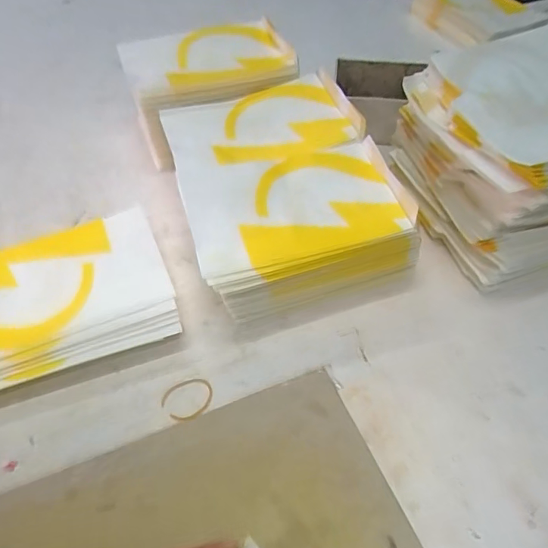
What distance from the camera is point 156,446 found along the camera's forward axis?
35.4cm

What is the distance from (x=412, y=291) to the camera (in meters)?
0.443

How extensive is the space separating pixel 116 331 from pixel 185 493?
13.5 centimetres

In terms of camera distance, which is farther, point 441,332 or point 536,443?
point 441,332

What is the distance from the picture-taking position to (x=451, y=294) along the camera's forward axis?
0.439 meters

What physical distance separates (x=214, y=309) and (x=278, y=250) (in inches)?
3.59

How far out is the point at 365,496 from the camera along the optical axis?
32.9cm

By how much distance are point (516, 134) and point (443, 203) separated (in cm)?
8.6

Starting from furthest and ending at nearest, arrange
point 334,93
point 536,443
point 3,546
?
point 334,93
point 536,443
point 3,546

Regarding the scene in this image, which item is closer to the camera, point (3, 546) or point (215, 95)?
point (3, 546)

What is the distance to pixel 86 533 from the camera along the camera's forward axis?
0.314 metres

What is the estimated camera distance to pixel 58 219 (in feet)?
1.723

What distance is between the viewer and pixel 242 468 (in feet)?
1.134

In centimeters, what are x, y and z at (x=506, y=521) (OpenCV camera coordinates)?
(15.7, 16.6, 32.2)

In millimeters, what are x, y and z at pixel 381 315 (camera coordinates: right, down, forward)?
(95, 37, 426)

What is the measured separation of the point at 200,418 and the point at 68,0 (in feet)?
2.791

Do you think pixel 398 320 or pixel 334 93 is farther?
pixel 334 93

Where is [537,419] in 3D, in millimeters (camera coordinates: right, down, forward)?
(201, 111, 366)

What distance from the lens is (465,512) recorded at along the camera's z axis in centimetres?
32.7

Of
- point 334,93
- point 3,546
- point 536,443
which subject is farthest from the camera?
point 334,93

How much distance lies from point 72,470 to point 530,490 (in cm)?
32.3

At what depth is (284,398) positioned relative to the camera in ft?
1.243

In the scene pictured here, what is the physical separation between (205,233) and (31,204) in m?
0.260
